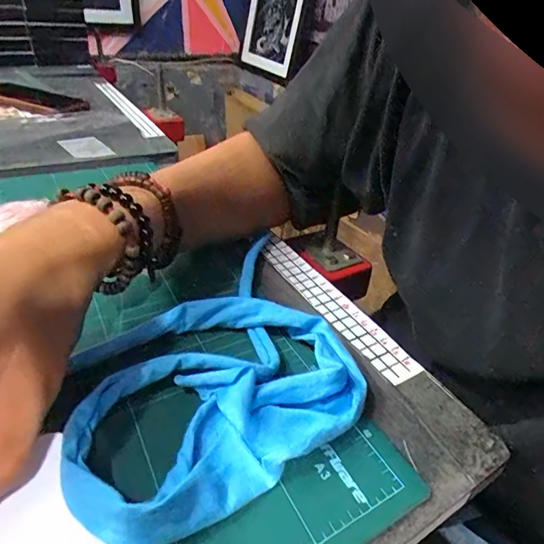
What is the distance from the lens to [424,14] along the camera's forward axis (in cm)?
122.7

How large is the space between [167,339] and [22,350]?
9.8 cm

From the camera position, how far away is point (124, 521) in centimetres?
16.1

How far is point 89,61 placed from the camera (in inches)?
37.68

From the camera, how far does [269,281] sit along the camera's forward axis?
12.93 inches

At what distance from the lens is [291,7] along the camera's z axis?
151.0cm

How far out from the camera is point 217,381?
0.225 meters

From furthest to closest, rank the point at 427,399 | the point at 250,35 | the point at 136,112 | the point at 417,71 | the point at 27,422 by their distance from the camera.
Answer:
the point at 250,35 > the point at 417,71 > the point at 136,112 > the point at 427,399 > the point at 27,422

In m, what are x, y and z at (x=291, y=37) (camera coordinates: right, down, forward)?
(0.075, -0.871, 1.506)

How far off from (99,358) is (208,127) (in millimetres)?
1879

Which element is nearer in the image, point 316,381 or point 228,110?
point 316,381

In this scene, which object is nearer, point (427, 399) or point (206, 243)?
point (427, 399)

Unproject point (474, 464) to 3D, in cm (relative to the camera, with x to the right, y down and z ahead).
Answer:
(10.3, 9.8, 21.2)

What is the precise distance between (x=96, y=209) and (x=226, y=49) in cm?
195.6

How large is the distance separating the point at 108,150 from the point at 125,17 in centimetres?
133.2

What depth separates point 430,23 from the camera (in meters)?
1.259

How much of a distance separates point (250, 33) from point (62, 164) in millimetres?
1484

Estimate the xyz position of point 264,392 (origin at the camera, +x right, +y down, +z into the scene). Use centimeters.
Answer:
(-0.4, 6.3, 22.1)

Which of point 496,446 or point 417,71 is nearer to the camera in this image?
point 496,446

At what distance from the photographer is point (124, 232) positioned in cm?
22.7

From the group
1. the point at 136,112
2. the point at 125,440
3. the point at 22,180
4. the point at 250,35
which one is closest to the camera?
the point at 125,440

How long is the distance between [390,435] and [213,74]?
1.937 m

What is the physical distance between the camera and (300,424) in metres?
0.219
